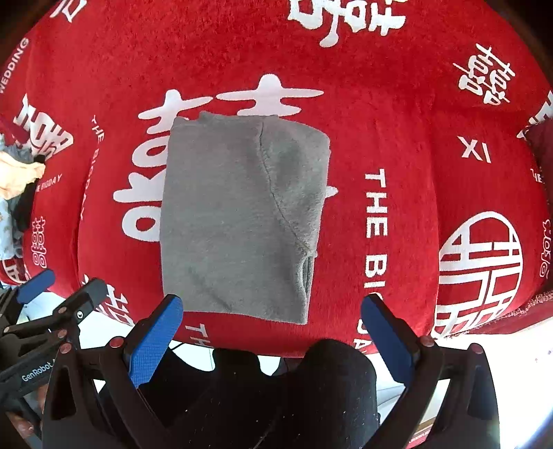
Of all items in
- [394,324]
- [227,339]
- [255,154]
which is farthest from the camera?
[227,339]

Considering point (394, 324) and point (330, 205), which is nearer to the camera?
point (394, 324)

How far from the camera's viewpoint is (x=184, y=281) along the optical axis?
0.250 metres

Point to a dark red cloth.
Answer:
(539,141)

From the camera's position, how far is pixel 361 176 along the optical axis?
277 millimetres

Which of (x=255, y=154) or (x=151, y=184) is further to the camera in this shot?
(x=151, y=184)

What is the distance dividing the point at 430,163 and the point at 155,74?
529 mm

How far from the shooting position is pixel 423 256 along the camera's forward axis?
0.867 feet

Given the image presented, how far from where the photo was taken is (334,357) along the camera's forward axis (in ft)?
0.833

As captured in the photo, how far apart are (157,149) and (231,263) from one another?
263 mm

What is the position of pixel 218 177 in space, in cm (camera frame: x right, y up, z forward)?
(-6.5, 6.9, 24.6)

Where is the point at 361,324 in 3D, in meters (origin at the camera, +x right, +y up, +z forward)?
(0.132, -0.133, 0.273)

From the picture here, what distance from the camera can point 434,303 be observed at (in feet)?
0.879

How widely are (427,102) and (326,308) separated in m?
0.429

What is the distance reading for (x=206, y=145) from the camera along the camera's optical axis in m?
0.257

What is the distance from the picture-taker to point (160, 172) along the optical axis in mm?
318

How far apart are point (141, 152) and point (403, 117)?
49.5 cm

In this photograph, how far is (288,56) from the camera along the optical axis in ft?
0.857
